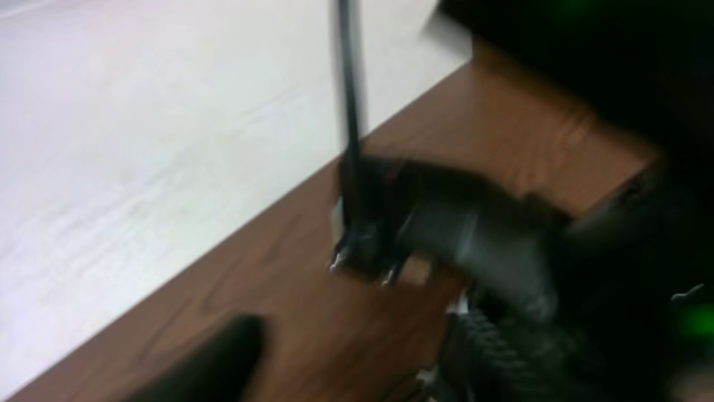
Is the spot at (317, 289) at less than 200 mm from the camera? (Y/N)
N
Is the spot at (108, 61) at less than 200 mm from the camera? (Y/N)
N
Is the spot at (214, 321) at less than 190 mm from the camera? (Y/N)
N
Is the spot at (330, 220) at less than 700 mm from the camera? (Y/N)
Y
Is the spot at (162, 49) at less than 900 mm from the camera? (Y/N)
Y
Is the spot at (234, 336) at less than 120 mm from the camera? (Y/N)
Y
